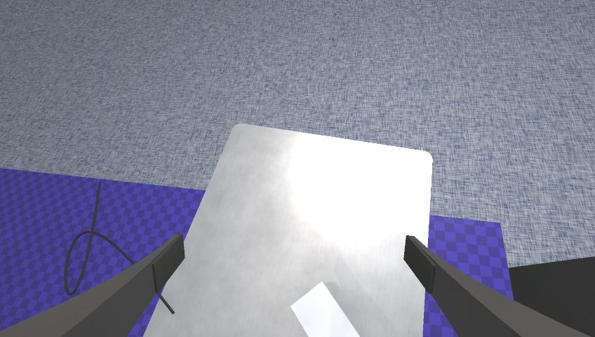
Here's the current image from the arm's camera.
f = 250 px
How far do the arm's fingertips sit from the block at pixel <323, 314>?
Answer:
about 22.8 cm
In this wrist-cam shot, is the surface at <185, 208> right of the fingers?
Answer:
no
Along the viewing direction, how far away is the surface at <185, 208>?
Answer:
about 46.3 cm
